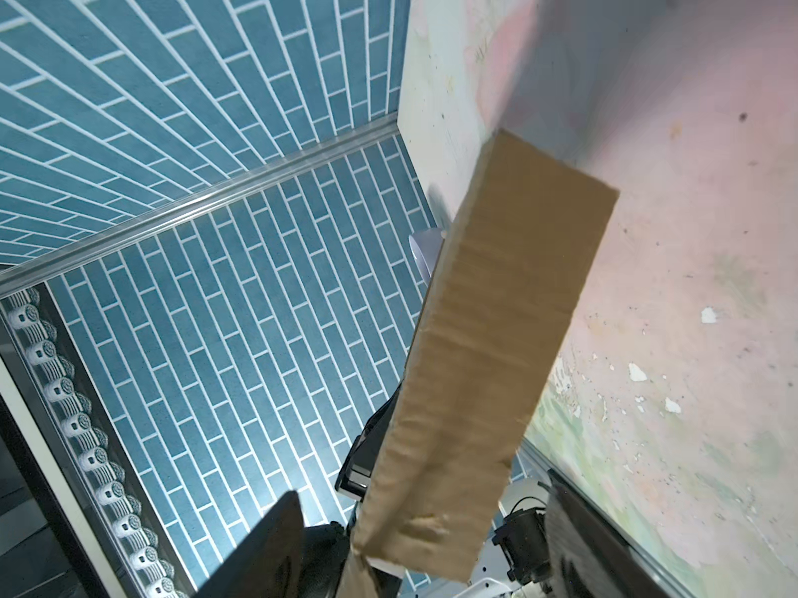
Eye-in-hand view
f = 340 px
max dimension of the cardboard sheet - 155 millimeters
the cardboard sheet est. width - 52 millimeters
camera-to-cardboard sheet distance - 119 millimeters
